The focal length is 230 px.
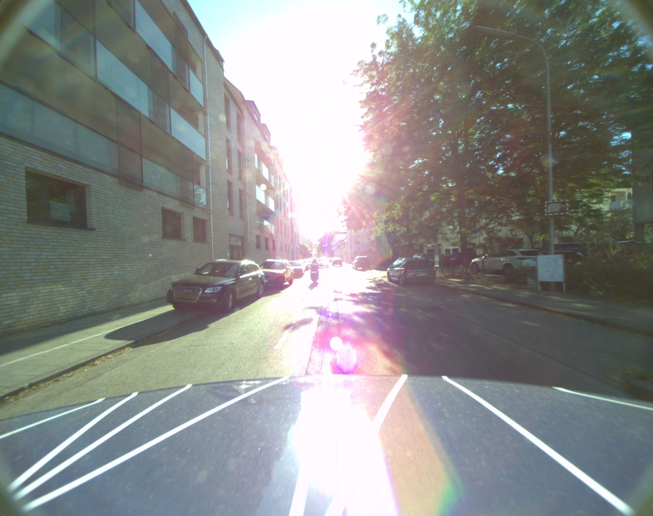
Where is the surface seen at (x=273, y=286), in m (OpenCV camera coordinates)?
(-3.01, 1.42, 12.69)

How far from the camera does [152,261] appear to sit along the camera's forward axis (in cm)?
869

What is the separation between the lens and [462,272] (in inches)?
593

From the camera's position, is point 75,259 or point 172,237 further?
point 172,237

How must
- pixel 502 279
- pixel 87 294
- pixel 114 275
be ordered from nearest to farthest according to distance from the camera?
pixel 87 294 → pixel 114 275 → pixel 502 279

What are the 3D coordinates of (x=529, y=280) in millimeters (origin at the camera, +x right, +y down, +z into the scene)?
(7358, 716, 8346)

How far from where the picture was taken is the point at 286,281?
47.0ft

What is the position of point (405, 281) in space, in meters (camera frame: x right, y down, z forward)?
(3.93, 1.05, 11.61)

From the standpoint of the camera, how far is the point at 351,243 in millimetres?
49847

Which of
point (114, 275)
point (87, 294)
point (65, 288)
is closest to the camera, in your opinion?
point (65, 288)

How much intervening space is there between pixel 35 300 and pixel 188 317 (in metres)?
3.14

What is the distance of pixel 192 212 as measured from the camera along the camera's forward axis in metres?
11.2

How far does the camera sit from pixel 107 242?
7.02 meters

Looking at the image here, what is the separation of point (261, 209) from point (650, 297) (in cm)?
2493

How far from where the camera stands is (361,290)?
11104mm

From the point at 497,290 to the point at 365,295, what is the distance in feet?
16.4

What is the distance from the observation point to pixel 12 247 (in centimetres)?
494

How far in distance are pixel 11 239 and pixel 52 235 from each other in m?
0.73

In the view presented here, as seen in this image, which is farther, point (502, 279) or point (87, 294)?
point (502, 279)

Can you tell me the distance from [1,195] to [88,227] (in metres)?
1.71

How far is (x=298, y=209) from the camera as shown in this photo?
5019 centimetres

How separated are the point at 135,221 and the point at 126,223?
343 millimetres
